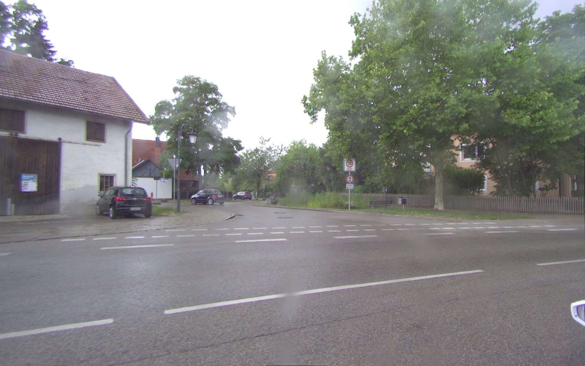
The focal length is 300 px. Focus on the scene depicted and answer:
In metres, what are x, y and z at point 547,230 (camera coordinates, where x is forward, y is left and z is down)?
(10.67, -8.99, 1.54)

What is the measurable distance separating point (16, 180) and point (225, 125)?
2754 cm

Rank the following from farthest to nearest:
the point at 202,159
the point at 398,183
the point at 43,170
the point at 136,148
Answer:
the point at 136,148 > the point at 202,159 > the point at 398,183 > the point at 43,170

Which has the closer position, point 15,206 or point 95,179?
point 15,206

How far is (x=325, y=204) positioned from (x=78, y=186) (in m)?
15.7

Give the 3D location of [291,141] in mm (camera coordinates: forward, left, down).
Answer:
(54480, 532, -7702)

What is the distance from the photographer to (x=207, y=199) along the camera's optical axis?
28.5 m

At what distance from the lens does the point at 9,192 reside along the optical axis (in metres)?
14.0

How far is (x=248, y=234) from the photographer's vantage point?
28.7 feet

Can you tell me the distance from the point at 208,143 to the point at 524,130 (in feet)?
94.4

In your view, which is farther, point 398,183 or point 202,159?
point 202,159

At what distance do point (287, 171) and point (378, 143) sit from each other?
38654mm

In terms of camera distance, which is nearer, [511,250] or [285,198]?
[511,250]

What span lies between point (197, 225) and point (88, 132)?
11.0 m

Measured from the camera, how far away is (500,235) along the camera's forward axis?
31.0 feet

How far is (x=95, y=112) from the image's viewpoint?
1585cm

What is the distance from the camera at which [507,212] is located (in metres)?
16.8

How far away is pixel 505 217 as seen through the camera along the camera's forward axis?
14.7 meters

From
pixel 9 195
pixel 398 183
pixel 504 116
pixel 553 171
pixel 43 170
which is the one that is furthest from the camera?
pixel 398 183

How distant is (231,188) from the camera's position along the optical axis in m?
72.0

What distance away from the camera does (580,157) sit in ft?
54.2

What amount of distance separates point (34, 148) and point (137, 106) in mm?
5887

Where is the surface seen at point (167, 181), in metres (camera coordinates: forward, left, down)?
(39.90, 16.91, -0.52)
